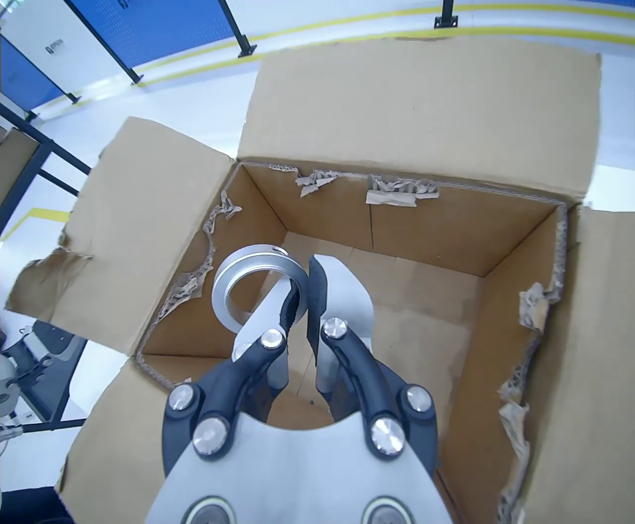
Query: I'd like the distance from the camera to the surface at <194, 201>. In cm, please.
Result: roughly 25.6 centimeters
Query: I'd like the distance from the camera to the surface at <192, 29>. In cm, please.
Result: roughly 167.4 centimeters
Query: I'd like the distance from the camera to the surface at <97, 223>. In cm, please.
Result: roughly 24.2 centimeters
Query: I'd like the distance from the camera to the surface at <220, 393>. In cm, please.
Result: roughly 6.7 centimeters
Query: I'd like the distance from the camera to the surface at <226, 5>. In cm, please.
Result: roughly 149.2 centimeters
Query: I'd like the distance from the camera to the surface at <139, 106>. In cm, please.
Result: roughly 195.6 centimeters
